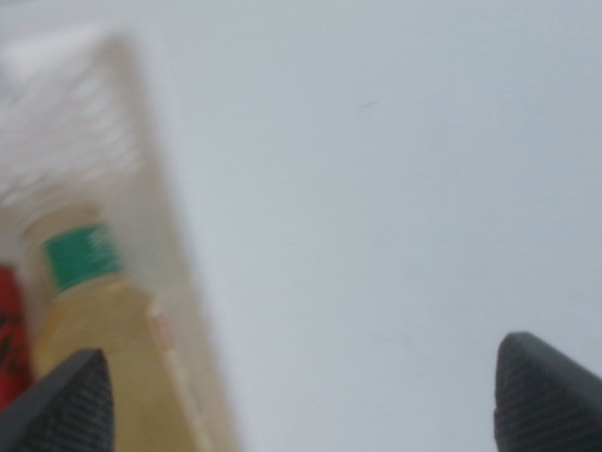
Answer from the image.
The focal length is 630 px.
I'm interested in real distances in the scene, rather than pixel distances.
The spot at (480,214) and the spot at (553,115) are 86 millimetres apart.
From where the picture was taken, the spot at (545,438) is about 100 millimetres away.
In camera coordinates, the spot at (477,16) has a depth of 430 millimetres.
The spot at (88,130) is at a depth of 305 millimetres.
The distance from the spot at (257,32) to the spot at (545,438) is 364 millimetres.
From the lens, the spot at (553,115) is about 412 millimetres away.
